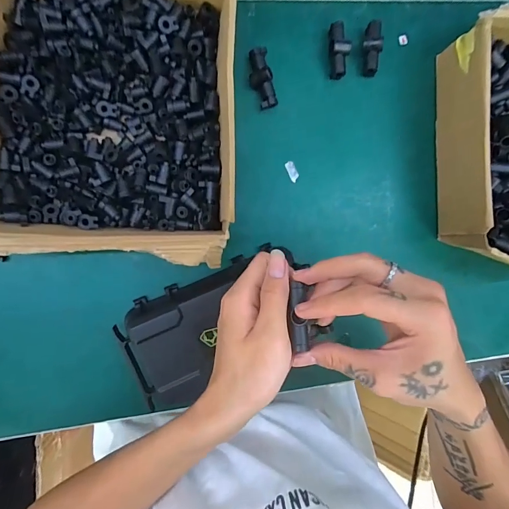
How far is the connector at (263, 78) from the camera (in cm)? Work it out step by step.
Opposite edges: (255, 47), (266, 109)
Actual span ~ 6.2 cm
Apparent span = sqrt((266 - 255)**2 + (109 - 47)**2) = 63 px
Focal length ~ 340 px
Depth = focal length * actual span / apparent span = 340 * 6.2 / 63 = 33.5 cm
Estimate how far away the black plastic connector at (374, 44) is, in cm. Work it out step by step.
Opposite edges: (375, 19), (369, 77)
Actual span ~ 5.9 cm
Apparent span = sqrt((375 - 369)**2 + (77 - 19)**2) = 58 px
Depth = focal length * actual span / apparent span = 340 * 5.9 / 58 = 34.6 cm
